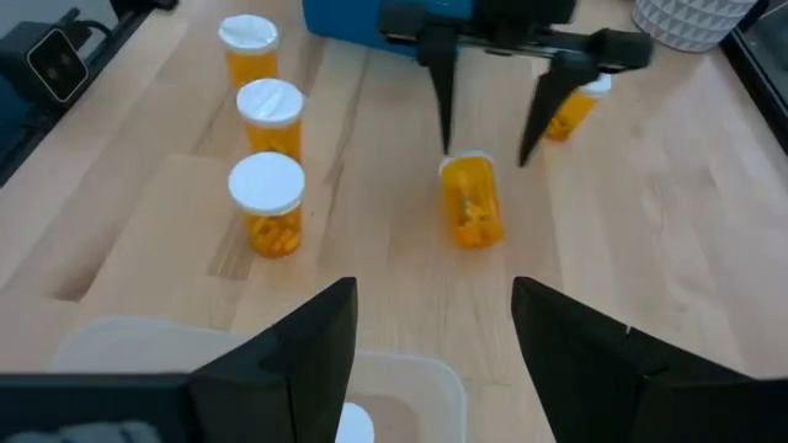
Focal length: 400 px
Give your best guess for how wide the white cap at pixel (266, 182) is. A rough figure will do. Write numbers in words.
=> Four centimetres.
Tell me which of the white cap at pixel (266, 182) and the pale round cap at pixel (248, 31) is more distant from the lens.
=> The pale round cap.
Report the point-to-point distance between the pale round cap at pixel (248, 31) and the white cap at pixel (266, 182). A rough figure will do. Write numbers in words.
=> Fifteen centimetres.
